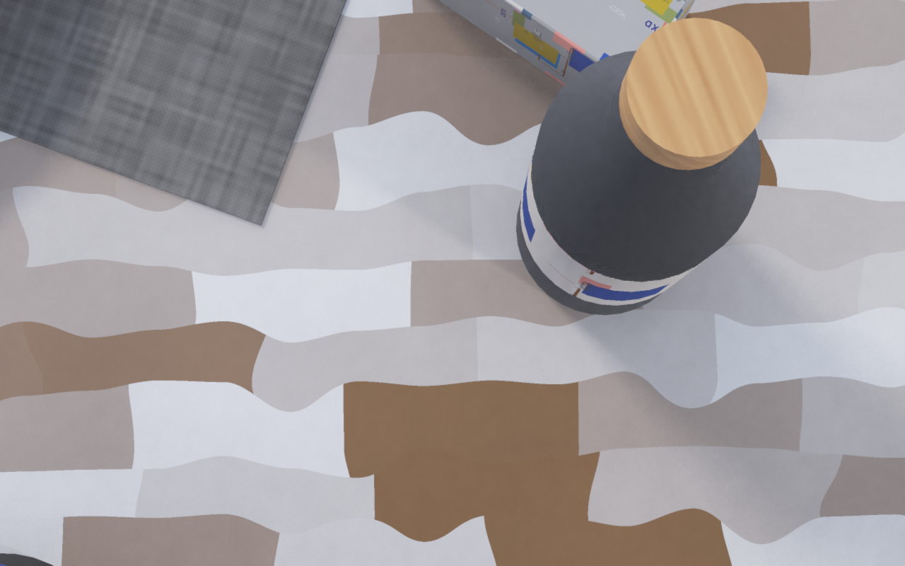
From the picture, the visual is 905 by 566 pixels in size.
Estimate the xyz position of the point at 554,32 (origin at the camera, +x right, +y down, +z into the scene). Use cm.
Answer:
(3.2, -7.9, 54.8)

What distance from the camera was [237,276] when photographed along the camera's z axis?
59.8 cm

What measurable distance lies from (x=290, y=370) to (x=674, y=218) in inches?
7.96

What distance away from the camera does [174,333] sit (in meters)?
0.596

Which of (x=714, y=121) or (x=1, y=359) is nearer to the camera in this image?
(x=714, y=121)

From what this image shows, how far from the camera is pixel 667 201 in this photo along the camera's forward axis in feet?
1.390

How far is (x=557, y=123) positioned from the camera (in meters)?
0.452

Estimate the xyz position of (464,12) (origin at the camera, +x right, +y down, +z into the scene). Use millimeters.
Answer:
(4, -93, 599)

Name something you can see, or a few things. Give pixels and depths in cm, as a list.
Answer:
- bottle (643, 168): 39.9 cm

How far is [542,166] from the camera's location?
0.458 meters

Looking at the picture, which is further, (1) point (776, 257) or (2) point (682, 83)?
(1) point (776, 257)

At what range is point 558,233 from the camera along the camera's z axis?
18.41 inches

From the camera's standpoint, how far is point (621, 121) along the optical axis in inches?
15.37

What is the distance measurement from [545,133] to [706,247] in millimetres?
52

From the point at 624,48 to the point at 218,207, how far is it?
0.152 m

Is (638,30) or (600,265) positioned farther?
(638,30)

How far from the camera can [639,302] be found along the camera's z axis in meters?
0.563

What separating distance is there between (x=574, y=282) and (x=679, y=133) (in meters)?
0.160
